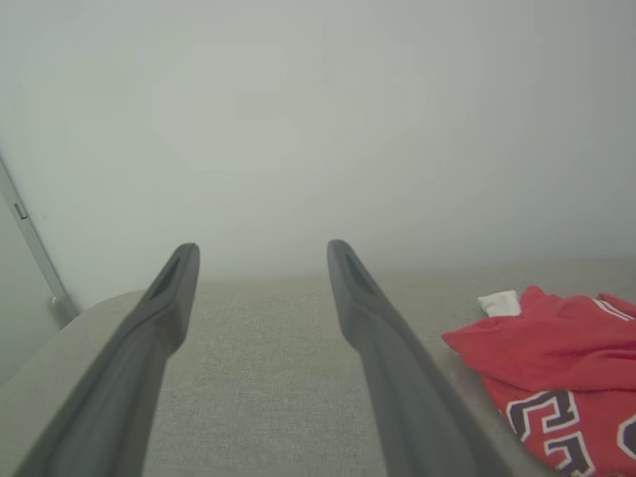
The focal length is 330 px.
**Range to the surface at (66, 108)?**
52.2 centimetres.

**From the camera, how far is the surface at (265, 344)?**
33.3 centimetres.

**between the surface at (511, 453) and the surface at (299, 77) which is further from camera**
The surface at (299, 77).

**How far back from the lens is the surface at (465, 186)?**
57.7 centimetres.

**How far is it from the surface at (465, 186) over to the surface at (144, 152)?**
57.2 centimetres.

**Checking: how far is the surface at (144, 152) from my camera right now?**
55.8 centimetres.

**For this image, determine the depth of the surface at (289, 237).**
62.3 centimetres.

